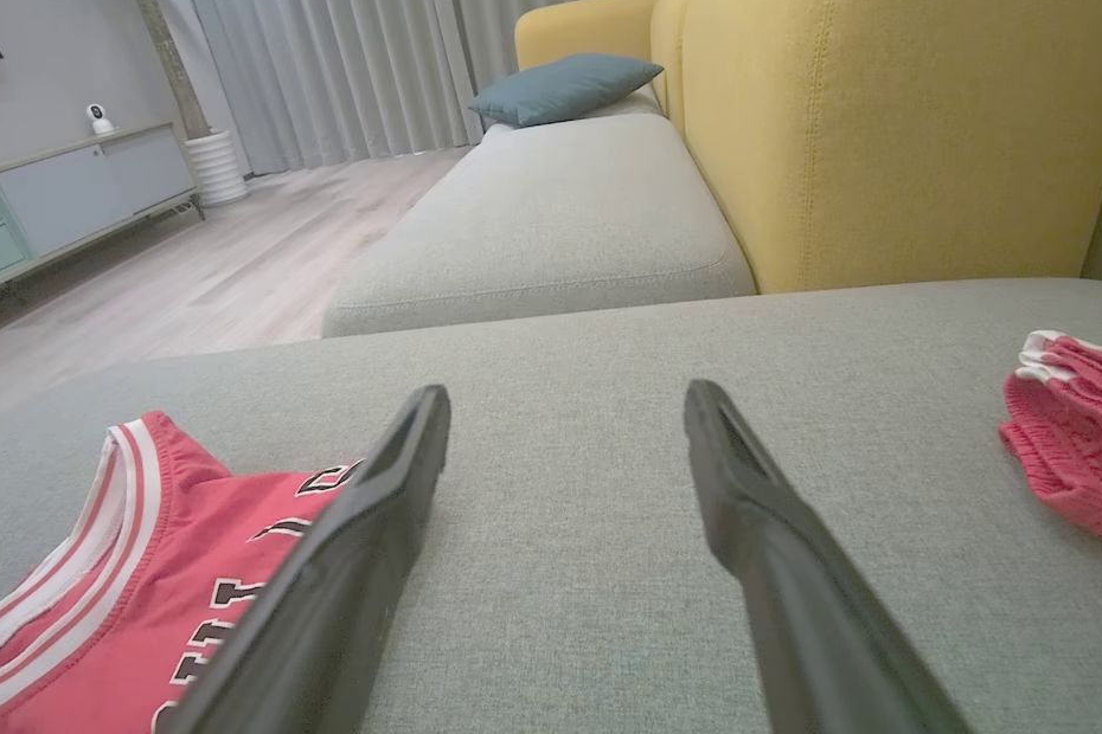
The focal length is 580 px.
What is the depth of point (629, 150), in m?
1.159
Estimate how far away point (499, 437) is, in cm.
36.4
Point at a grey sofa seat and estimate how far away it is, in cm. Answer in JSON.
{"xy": [571, 623], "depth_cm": 25.2}
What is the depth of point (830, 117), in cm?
53.8
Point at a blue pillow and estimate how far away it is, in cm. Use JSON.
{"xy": [544, 96], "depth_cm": 167.1}
